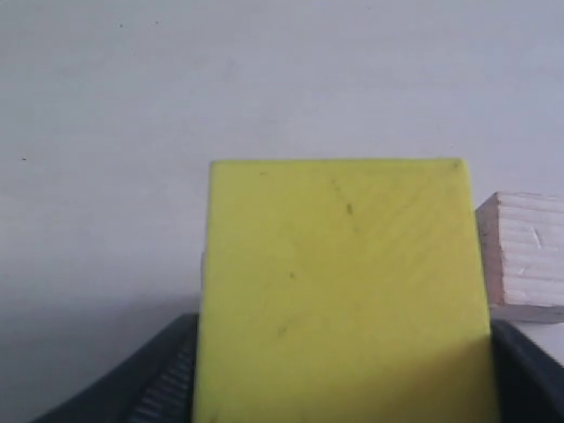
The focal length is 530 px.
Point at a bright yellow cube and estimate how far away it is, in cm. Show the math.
Location: (340, 296)
Edge pixels: (201, 303), (486, 292)
Span in pixels = sqrt((486 - 201)^2 + (303 - 292)^2) = 285 px
Real span ≈ 5.3 cm
Distance = focal length * real span / span in pixels = 530 * 5.3 / 285 = 9.9 cm
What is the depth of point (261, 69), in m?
0.29
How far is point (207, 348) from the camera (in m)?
0.10
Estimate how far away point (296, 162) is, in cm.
10.9
